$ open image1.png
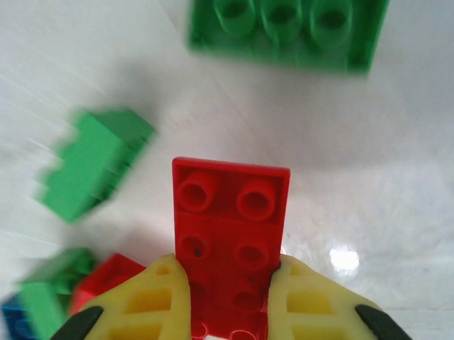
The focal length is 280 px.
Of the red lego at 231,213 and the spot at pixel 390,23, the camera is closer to the red lego at 231,213.
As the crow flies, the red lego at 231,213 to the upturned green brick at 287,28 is 2.5 in.
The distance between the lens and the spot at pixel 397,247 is 5.0 in.
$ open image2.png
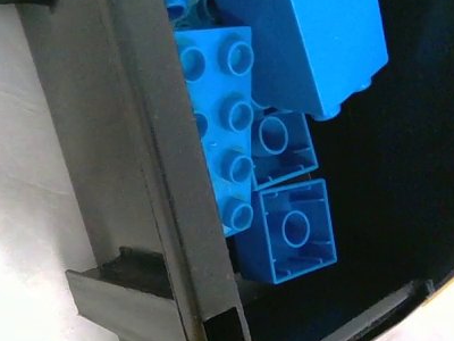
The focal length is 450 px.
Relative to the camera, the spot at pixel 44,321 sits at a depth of 5.1 in.
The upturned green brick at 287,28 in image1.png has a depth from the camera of 3.6 in.
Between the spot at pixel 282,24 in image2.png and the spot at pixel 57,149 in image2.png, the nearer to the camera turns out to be the spot at pixel 282,24 in image2.png.
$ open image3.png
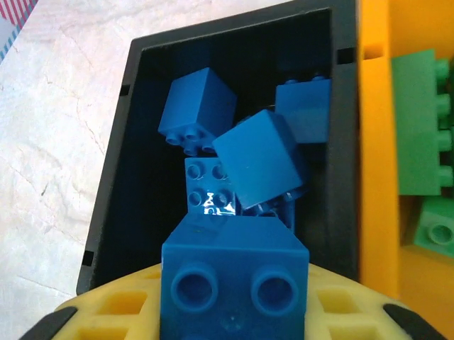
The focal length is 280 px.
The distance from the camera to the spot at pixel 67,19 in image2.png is 4.0 in.
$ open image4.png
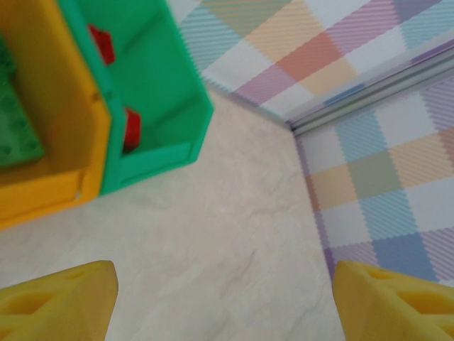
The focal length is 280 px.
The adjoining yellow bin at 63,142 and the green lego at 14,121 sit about 1.3 in from each other.
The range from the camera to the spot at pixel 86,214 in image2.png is 5.1 in.
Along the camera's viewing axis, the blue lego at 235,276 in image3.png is 2.3 in out.
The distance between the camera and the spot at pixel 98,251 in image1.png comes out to 6.3 in.
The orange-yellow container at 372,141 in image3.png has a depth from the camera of 3.8 in.
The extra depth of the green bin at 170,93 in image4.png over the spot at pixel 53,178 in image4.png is 4.6 in.
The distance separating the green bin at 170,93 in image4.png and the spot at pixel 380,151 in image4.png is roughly 19.4 in.
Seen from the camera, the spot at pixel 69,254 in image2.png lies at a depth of 5.4 in.
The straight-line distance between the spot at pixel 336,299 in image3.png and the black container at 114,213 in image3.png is 4.3 in.
